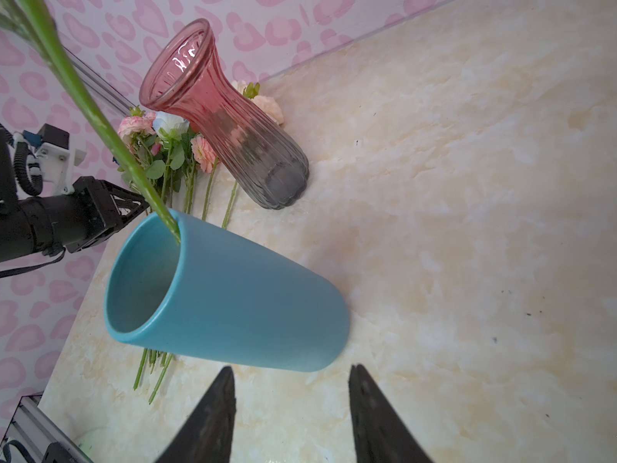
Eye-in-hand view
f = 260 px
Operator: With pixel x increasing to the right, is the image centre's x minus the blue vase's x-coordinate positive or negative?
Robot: Positive
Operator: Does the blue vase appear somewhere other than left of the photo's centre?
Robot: No
